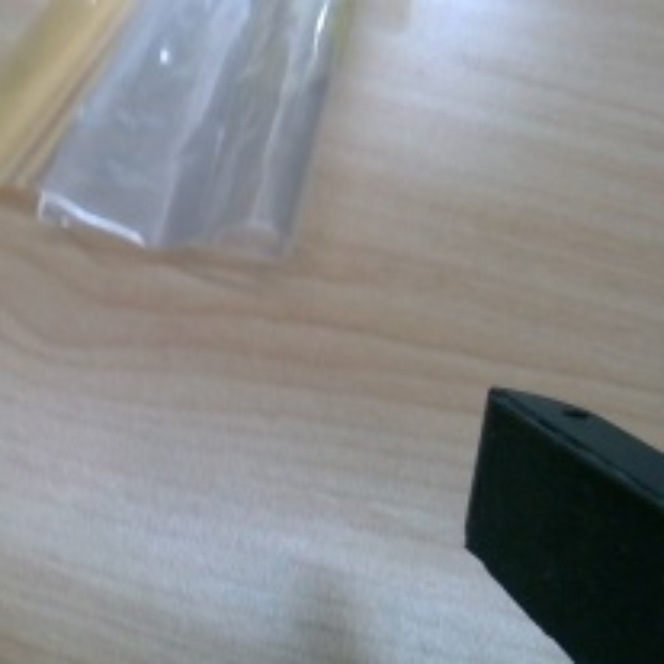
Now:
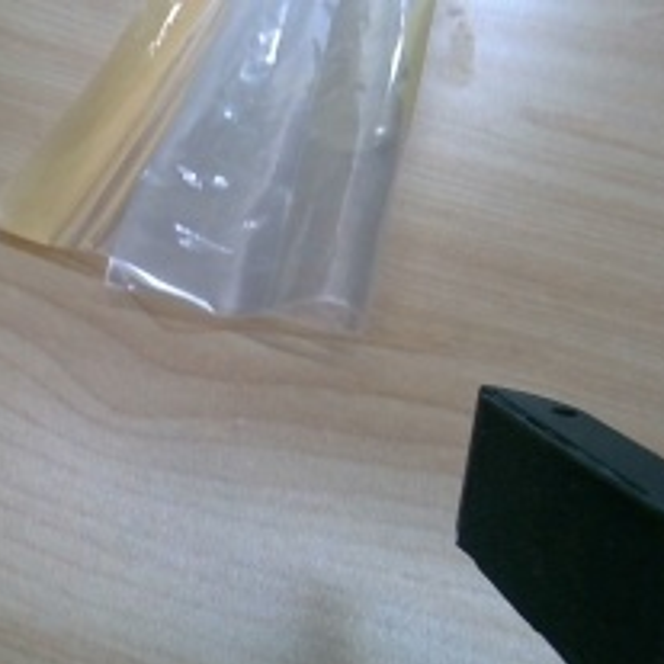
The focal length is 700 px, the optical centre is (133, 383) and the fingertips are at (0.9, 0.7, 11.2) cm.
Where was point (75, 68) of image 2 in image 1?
[14, 14]
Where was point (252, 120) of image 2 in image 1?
[187, 62]
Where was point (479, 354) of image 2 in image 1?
[406, 283]
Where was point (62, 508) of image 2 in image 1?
out of view
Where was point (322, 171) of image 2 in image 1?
[253, 108]
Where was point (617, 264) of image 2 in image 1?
[542, 198]
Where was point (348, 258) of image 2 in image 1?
[276, 190]
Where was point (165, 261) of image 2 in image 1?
[97, 197]
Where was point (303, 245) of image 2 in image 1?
[232, 178]
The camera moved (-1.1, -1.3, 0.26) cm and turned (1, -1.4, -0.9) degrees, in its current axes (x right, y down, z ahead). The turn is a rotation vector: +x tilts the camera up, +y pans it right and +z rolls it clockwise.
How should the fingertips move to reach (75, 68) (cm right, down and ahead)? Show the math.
Same point in image 1: (14, 14)
Lens distortion: small
Without the rotation = (14, 14) rotated by (-1, 1.4, 0.9) degrees = (38, 29)
Shift in y = 29 - 68 = -39 px
Pixels from centre = 29 - 383 = -354 px
Depth = (focal length * move down - pixels from centre * move ahead) / shift = (700 * (-1.3) - (-354) * 0.26) / (-39) = (-910 - (-92.04)) / (-39) = -817.96 / (-39) = 21.0 cm
Right of the camera = (x - centre x) * depth / focal length = (75 - 133) * 21.0 / 700 = -1.7 cm
Down from the camera = (y - centre y) * depth / focal length = (68 - 383) * 21.0 / 700 = -9.4 cm
Offset = (right, down, depth) - fingertips = (-1.7, -9.4, 21.0) - (0.9, 0.7, 11.2) = (-2.6, -10.1, 9.8) cm
Is that point where the fingertips would close? no
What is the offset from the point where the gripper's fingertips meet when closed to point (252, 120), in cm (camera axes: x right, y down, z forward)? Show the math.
Same point in image 1: (187, 62)
Lens distortion: small
Without the rotation = (187, 62) rotated by (-1, 1.4, 0.9) degrees = (209, 77)
Shift in x = 209 - 252 = -43 px
Pixels from centre = 209 - 133 = 76 px
Depth = (focal length * move right - pixels from centre * move ahead) / shift = (700 * (-1.1) - 76 * 0.26) / (-43) = (-770 - 19.76) / (-43) = -789.76 / (-43) = 18.4 cm
Right of the camera = (x - centre x) * depth / focal length = (252 - 133) * 18.4 / 700 = 3.1 cm
Down from the camera = (y - centre y) * depth / focal length = (120 - 383) * 18.4 / 700 = -6.9 cm
Offset = (right, down, depth) - fingertips = (3.1, -6.9, 18.4) - (0.9, 0.7, 11.2) = (2.2, -7.6, 7.2) cm
Is that point where the fingertips would close? no
